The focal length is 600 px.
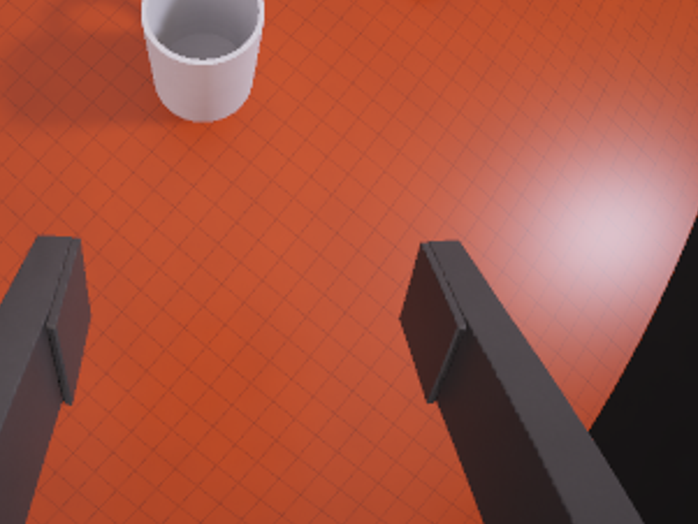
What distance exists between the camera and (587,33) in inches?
18.38

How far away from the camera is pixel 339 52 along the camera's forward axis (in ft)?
1.349

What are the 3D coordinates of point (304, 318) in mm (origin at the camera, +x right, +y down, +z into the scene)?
(-28, 36, 386)

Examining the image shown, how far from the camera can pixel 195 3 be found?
0.343m

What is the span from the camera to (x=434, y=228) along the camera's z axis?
41.3 cm

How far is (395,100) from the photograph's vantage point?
416 mm

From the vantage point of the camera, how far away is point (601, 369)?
0.434 m

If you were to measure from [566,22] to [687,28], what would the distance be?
15.6cm

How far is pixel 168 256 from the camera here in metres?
0.369

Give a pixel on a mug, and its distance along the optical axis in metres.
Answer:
(202, 28), 0.379 metres

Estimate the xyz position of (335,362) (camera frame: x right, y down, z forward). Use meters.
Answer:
(-0.008, 0.065, 0.388)

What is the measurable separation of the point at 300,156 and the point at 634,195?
0.276 metres

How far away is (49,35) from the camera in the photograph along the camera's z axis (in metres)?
0.363
